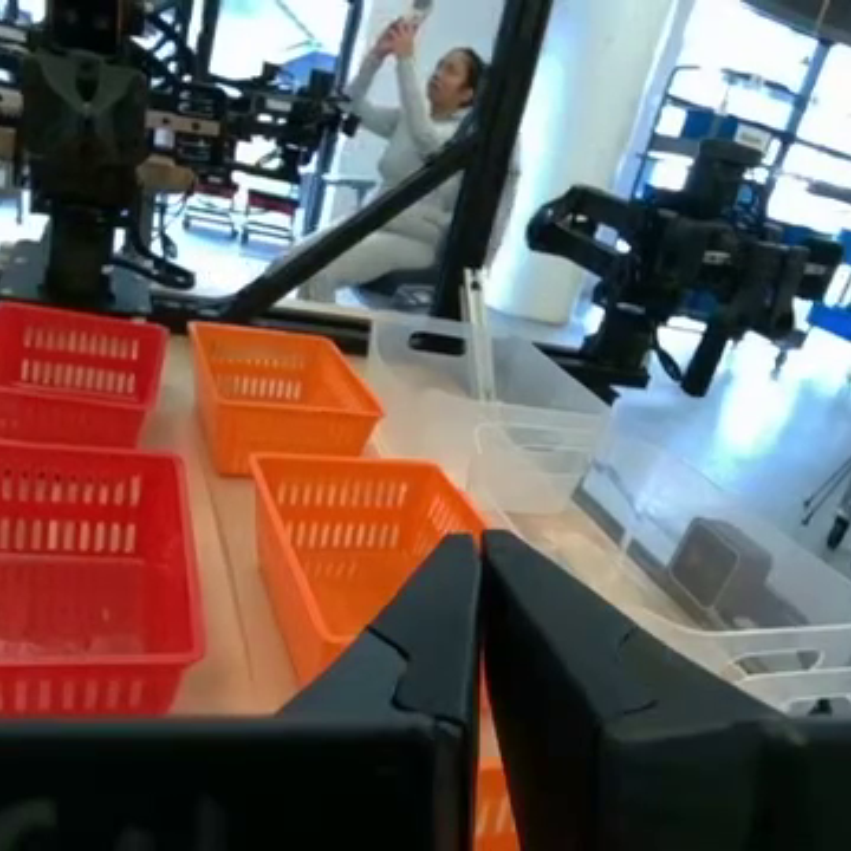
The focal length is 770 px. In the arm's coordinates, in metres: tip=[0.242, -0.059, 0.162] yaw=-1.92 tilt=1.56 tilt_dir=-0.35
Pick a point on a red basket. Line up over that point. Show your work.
Red basket: pixel (15, 613)
Going straight down, the gripper lands: below the picture
Offset right in the picture: about -0.147 m
Offset up in the picture: about 0.192 m
Picture right, in the arm's axes = (cos(yaw), sin(yaw)) = (cos(-1.92), sin(-1.92)) = (-0.342, -0.940)
Picture up, in the arm's axes = (-sin(yaw), cos(yaw)) = (0.940, -0.342)
Move = offset right * picture right + offset up * picture up = -0.147 * (-0.342, -0.940) + 0.192 * (0.940, -0.342) = (0.231, 0.073) m
New position = tip + move = (0.242, -0.059) + (0.231, 0.073) = (0.473, 0.014) m
Distance to move = sqrt(0.231^2 + 0.073^2) = 0.242 m
Lined up already (within 0.02 m)? 0.242 >= 0.02, so no
